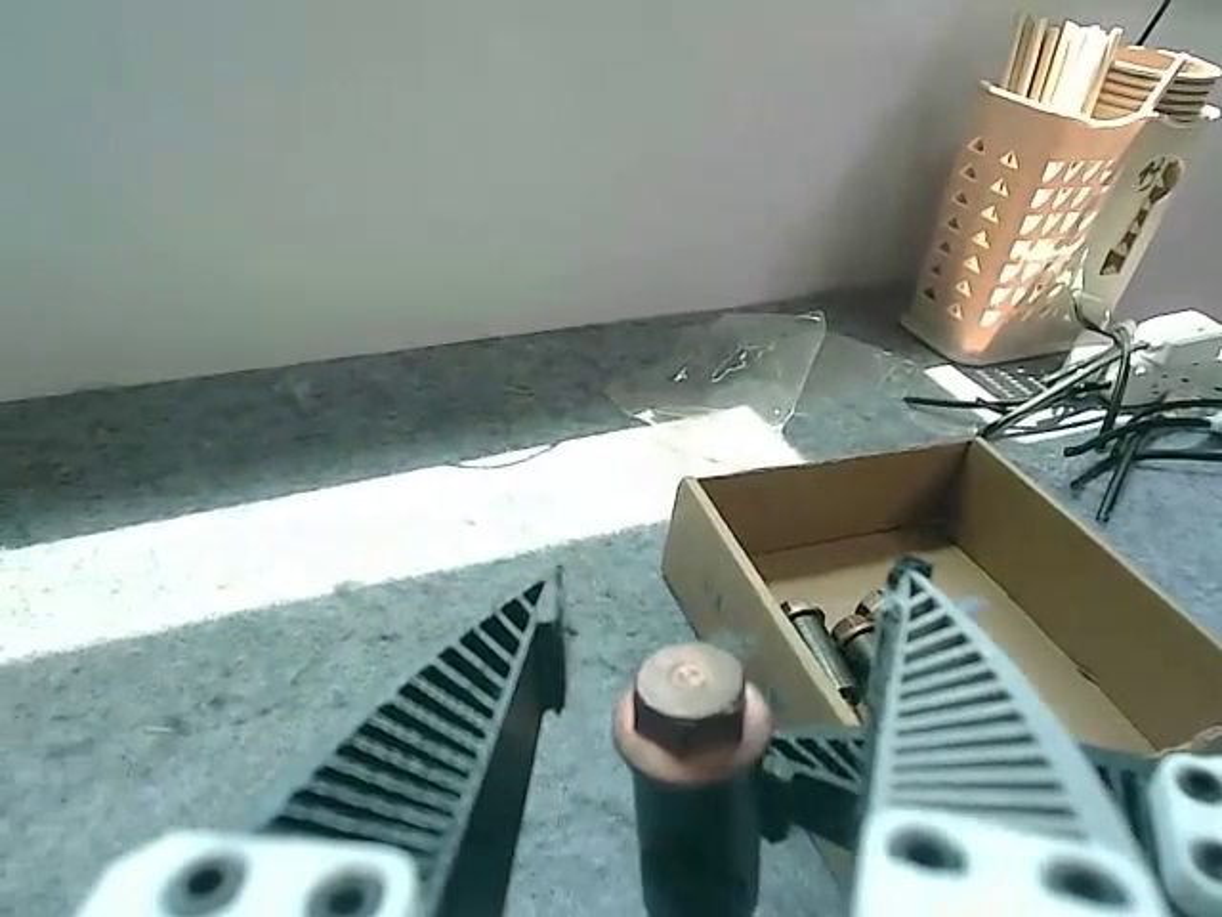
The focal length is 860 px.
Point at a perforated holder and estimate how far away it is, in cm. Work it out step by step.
Pixel: (1032, 213)
Opposite edges: (974, 363), (1063, 113)
Span in the image = sqrt((1063 - 974)**2 + (363 - 113)**2) = 265 px
True span ~ 15.4 cm
Distance = focal length * true span / span in the image = 860 * 15.4 / 265 = 50.0 cm
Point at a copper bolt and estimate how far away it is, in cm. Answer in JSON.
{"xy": [688, 702], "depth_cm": 10.7}
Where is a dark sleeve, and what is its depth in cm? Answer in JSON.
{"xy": [697, 841], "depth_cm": 11.5}
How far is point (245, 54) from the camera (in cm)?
37.4
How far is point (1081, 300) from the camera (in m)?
0.575
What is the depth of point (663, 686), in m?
0.109
